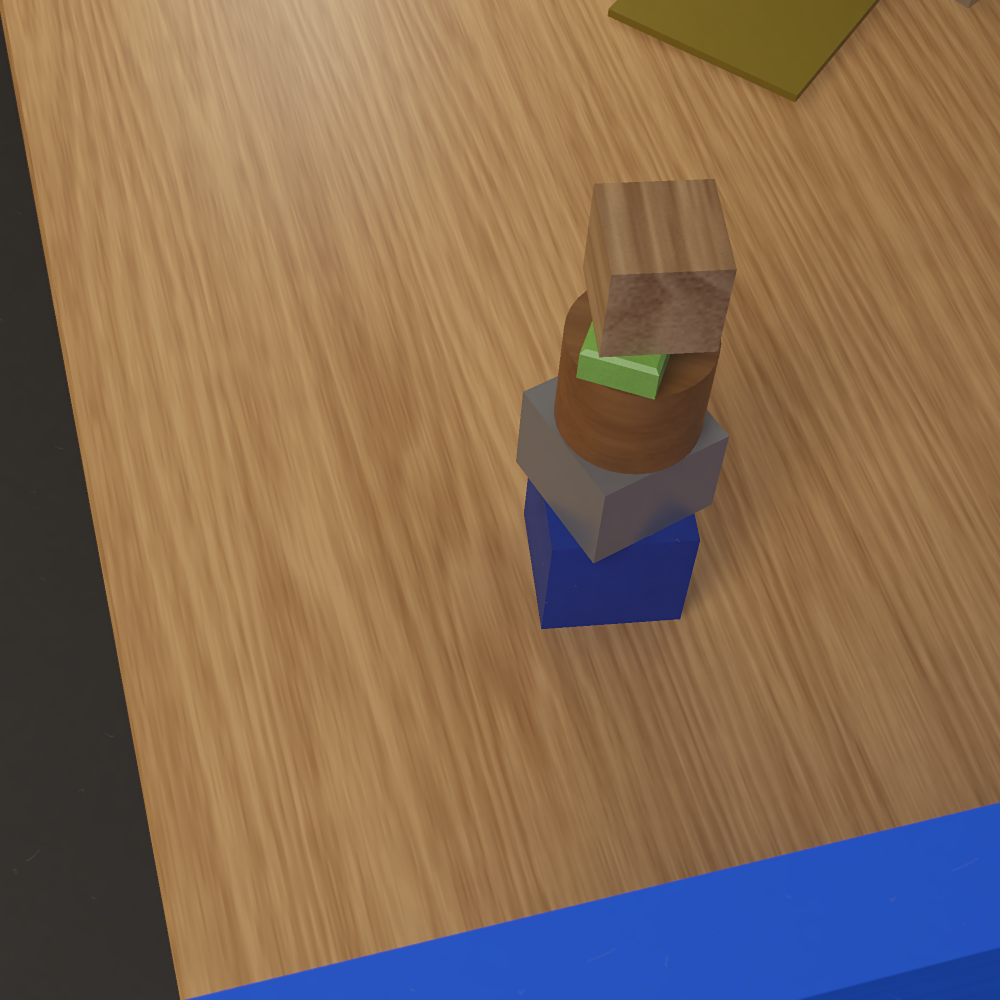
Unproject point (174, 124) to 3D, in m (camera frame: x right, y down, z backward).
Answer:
(-0.145, -0.167, -0.818)

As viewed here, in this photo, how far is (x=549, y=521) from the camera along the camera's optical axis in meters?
0.640

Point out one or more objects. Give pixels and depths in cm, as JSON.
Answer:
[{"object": "cube", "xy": [658, 267], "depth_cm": 53.3}]

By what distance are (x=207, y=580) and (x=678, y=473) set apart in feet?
0.603

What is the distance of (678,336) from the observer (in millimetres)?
556

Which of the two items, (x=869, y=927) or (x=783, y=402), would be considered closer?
(x=869, y=927)

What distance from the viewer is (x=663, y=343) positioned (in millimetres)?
558

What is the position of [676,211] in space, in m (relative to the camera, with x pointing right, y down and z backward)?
(0.052, -0.086, -0.546)

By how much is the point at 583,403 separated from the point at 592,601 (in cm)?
10.3

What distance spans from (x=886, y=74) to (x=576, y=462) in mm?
354

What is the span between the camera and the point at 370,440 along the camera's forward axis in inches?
28.40

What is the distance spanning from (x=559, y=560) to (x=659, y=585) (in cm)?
4.3

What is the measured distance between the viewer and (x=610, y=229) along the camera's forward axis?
0.541m

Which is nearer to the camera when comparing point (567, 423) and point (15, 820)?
point (567, 423)

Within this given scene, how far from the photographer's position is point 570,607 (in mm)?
665

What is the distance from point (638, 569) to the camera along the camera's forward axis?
0.649m

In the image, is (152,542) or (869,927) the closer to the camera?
(869,927)

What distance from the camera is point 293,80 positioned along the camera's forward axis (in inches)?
33.01
